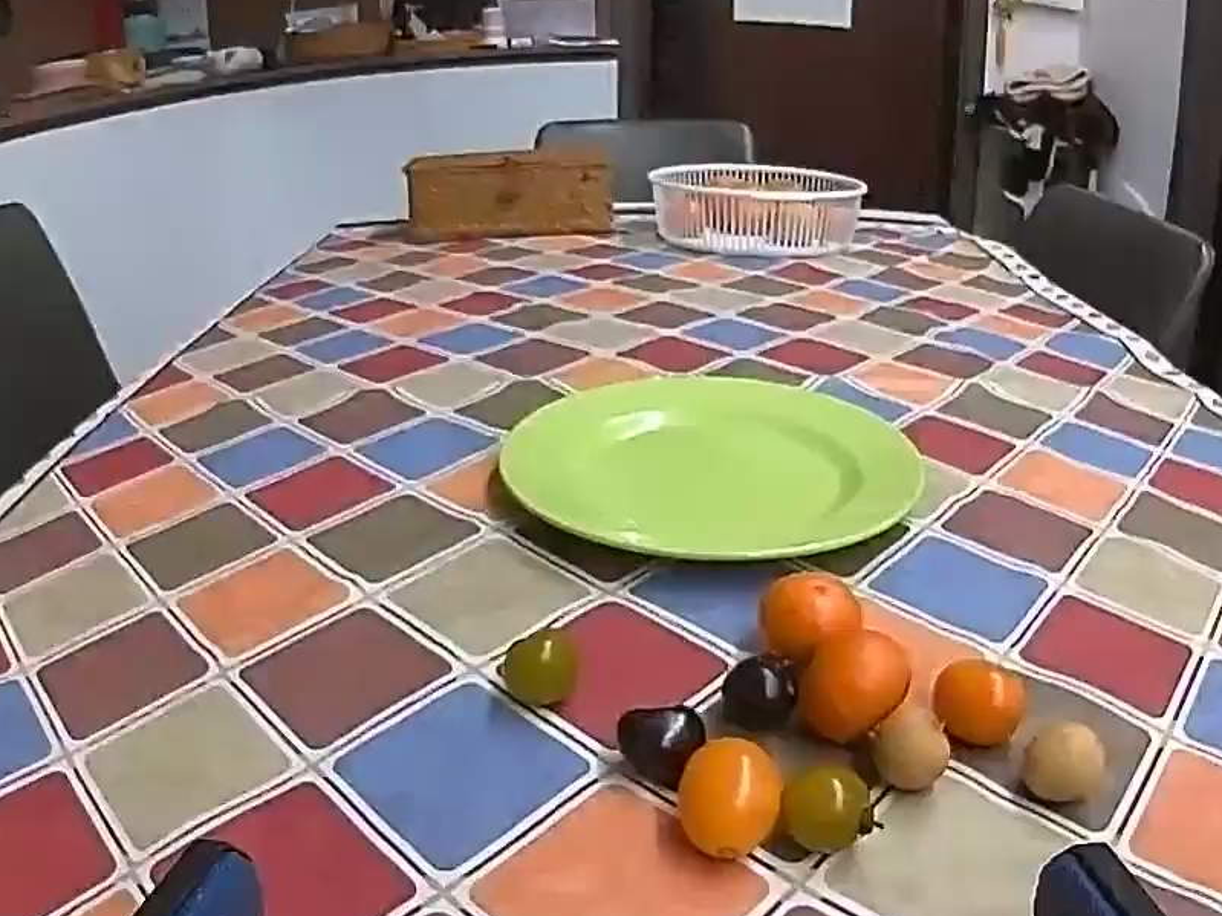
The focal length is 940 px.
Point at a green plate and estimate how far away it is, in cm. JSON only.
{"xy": [715, 471], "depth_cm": 50.1}
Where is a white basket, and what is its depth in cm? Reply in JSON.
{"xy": [722, 208], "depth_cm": 97.8}
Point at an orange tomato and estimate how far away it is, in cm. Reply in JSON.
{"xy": [858, 678], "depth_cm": 30.6}
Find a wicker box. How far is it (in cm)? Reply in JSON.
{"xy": [493, 188], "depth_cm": 106.0}
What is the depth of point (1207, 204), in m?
1.726
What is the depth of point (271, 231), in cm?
200.9
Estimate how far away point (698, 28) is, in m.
2.233
